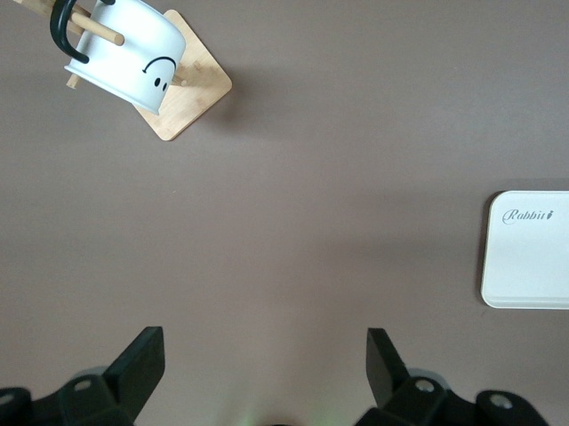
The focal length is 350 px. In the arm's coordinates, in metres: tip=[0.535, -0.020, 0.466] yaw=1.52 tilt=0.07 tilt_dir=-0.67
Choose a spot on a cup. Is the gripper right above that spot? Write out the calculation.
Cup: pixel (135, 70)
Going straight down, the gripper lands at: (292, 213)
Offset right in the picture ≈ -0.138 m
Offset up in the picture ≈ 0.179 m
Picture right, in the arm's axes = (cos(yaw), sin(yaw)) = (cos(1.52), sin(1.52)) = (0.051, 0.999)
Picture up, in the arm's axes = (-sin(yaw), cos(yaw)) = (-0.999, 0.051)
Move = offset right × picture right + offset up × picture up = -0.138 × (0.051, 0.999) + 0.179 × (-0.999, 0.051) = (-0.186, -0.129) m
Target = tip + move = (0.535, -0.020) + (-0.186, -0.129) = (0.349, -0.149) m
Length of the move = √((-0.186)² + (-0.129)²) = 0.226 m
Lined up (within 0.02 m)? 0.226 ≥ 0.02, so no
